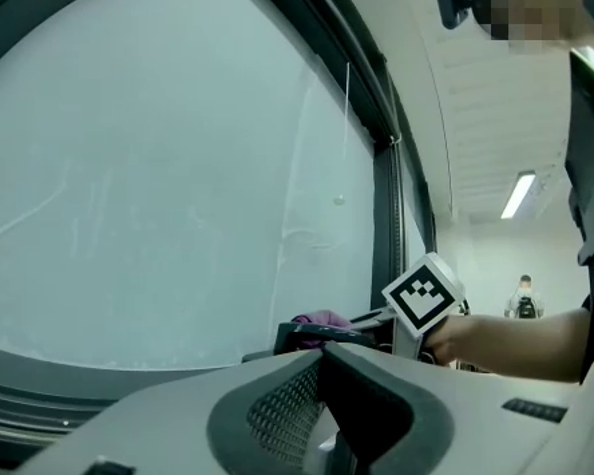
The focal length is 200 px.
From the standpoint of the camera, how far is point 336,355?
0.287ft

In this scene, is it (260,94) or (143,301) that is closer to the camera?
(143,301)

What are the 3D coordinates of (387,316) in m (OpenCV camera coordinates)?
(0.103, 0.091, 0.208)

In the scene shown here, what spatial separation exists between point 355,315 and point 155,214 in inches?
17.55

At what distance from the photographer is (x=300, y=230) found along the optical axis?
0.337 meters

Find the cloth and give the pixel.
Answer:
[323, 320]

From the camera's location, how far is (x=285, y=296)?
0.953 feet

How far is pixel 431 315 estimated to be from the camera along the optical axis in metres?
0.166

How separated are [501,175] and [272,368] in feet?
11.240

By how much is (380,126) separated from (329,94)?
0.835 ft

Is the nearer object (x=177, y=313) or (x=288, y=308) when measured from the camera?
(x=177, y=313)

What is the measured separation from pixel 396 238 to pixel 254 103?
0.511 m

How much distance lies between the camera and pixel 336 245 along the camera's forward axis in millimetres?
423

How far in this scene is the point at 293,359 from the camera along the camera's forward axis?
90 millimetres

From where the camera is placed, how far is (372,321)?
0.718 ft

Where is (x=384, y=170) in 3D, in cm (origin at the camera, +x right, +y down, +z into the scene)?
(30.6, -24.2, 66.0)

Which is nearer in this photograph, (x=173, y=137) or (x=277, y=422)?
(x=277, y=422)

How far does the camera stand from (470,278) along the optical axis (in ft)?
8.700
